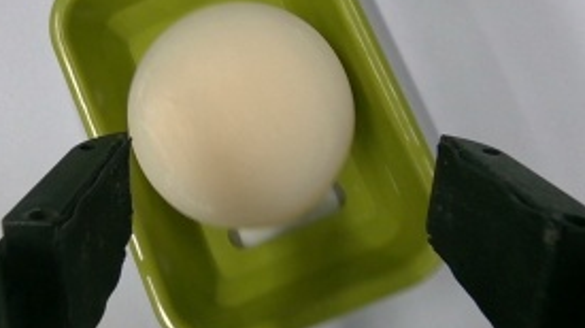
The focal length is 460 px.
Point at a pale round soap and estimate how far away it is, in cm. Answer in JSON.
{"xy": [241, 111], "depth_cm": 12.8}
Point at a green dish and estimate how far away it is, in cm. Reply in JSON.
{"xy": [235, 294], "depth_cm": 15.3}
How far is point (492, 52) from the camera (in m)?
0.165
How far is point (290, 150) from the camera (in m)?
0.127
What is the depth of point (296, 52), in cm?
13.1
